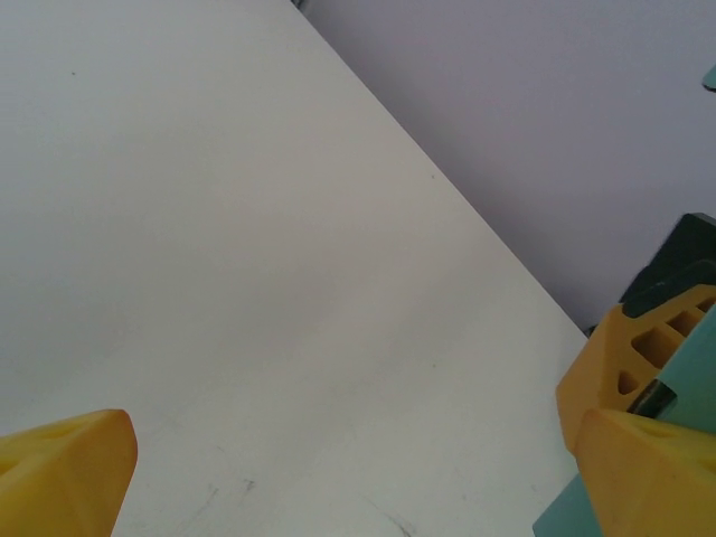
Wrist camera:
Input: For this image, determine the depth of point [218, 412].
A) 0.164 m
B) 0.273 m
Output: B
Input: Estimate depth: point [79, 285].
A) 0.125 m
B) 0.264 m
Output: B
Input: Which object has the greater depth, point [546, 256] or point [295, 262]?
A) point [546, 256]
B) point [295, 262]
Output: A
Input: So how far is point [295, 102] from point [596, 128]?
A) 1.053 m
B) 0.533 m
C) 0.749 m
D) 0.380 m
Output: D
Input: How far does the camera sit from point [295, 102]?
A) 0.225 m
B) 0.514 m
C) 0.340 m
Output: B
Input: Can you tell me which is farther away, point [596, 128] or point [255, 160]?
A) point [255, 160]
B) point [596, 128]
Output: B
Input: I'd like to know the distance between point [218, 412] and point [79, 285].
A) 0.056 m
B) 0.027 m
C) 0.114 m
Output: C
